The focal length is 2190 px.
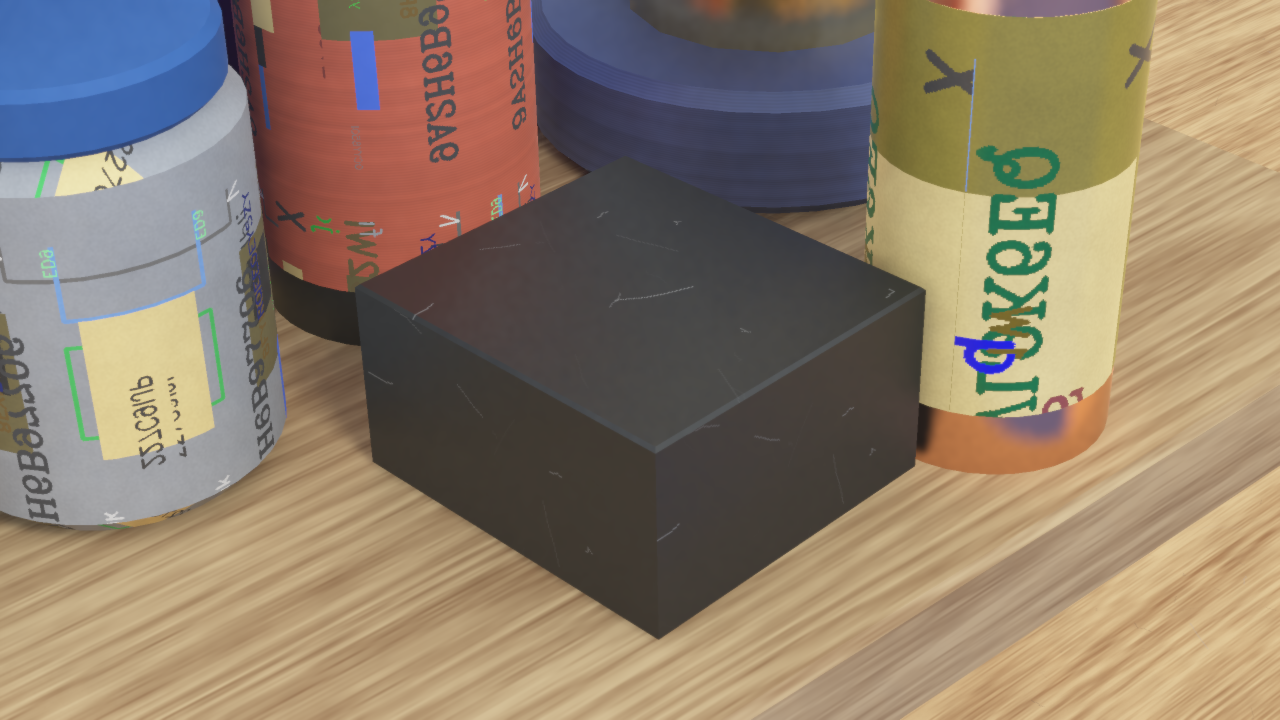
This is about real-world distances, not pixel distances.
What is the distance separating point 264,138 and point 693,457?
0.493 ft

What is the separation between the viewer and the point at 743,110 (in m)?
0.552

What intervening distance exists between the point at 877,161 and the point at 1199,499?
116mm

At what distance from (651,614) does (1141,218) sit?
20.8cm

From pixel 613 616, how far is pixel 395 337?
74mm

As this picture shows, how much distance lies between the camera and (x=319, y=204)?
1.646 ft

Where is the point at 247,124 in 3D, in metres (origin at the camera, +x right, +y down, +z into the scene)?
(-0.080, -0.048, 0.444)

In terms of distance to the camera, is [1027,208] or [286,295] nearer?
[1027,208]

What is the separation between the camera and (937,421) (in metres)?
0.469

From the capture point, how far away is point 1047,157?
1.413 feet

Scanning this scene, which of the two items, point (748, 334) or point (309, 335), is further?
point (309, 335)

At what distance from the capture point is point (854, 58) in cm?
56.8

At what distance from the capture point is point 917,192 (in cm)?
44.4

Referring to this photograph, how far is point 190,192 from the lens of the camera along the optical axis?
426mm

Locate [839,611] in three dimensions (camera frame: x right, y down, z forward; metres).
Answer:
(0.040, 0.050, 0.434)

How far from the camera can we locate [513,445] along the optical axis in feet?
1.430

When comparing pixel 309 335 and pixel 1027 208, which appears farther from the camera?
pixel 309 335

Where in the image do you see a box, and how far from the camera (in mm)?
[642,386], 420 mm
